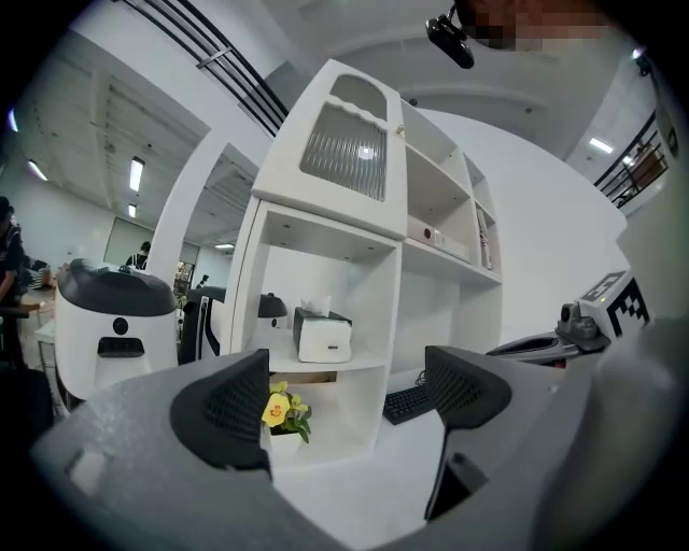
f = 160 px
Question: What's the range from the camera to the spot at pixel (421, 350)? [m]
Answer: Maybe 0.856 meters.

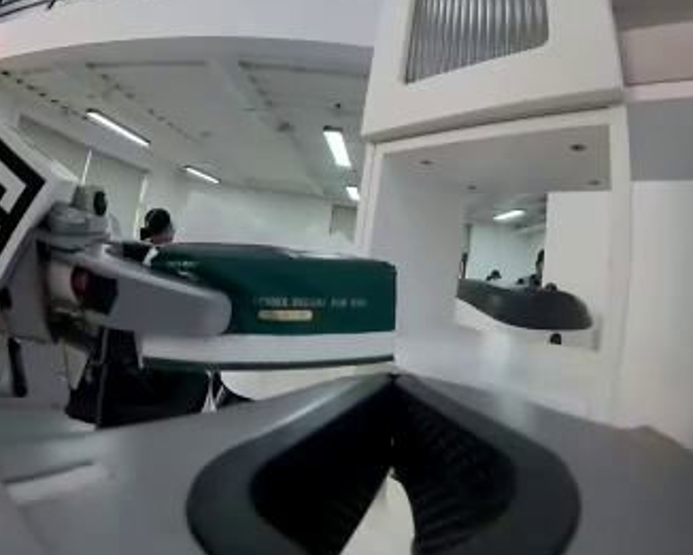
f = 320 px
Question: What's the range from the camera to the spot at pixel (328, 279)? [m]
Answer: Maybe 0.188 meters.

